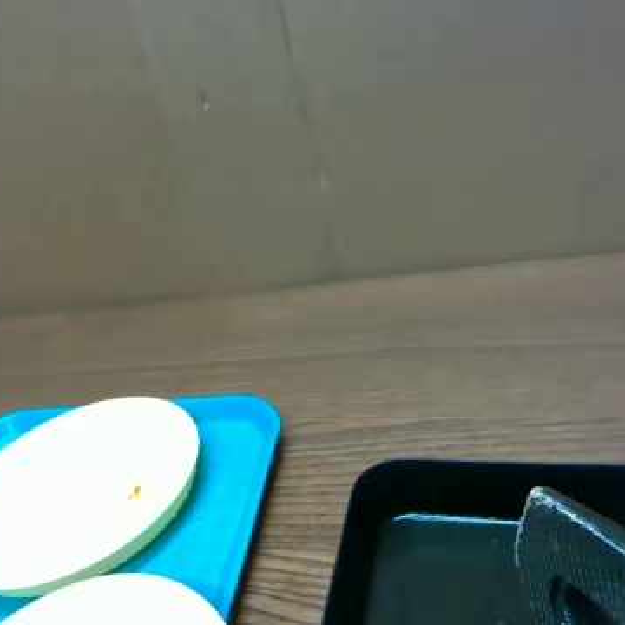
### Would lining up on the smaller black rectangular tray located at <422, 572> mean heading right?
Yes.

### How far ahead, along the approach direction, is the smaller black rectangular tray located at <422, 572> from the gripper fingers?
12.9 centimetres.

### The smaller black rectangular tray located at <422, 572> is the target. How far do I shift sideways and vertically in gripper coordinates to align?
8.7 centimetres right; 16.4 centimetres down.

